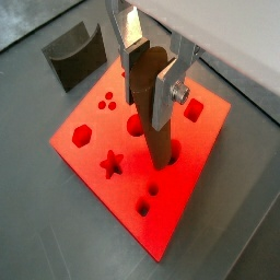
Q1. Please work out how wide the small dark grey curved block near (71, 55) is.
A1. 0.116m

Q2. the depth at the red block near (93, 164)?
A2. 0.272m

